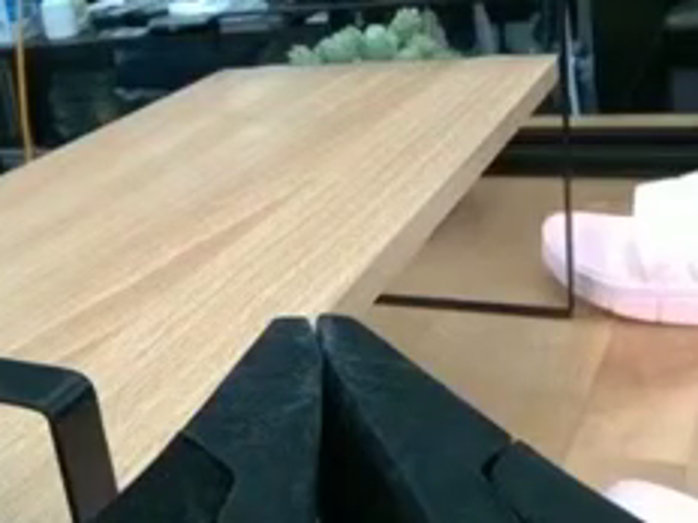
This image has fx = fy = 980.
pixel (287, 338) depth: 9.7 centimeters
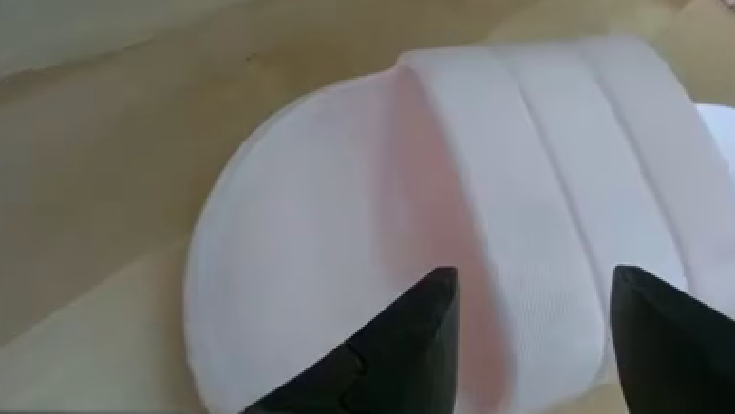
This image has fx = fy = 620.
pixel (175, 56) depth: 16.8 centimeters
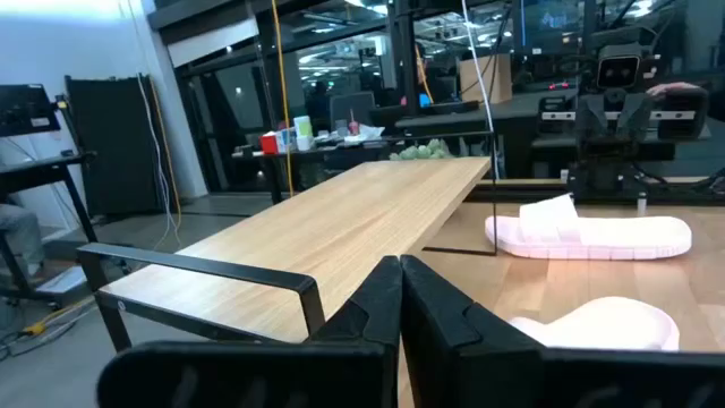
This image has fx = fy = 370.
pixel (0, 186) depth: 222.9 centimeters
